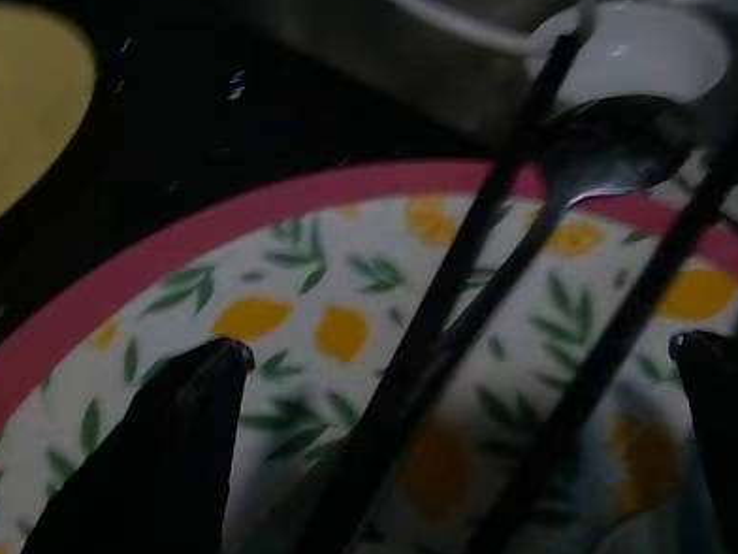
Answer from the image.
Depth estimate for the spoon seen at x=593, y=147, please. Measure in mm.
Looks like 215 millimetres.
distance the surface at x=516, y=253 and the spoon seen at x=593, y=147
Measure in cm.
That's roughly 4.3 centimetres.
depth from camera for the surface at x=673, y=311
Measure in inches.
The surface at x=673, y=311 sits about 7.1 inches away.
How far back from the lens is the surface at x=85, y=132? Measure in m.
Depth: 0.292 metres.
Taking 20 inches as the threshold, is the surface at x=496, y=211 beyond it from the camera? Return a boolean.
false
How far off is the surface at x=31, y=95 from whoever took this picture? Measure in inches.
12.0 inches.
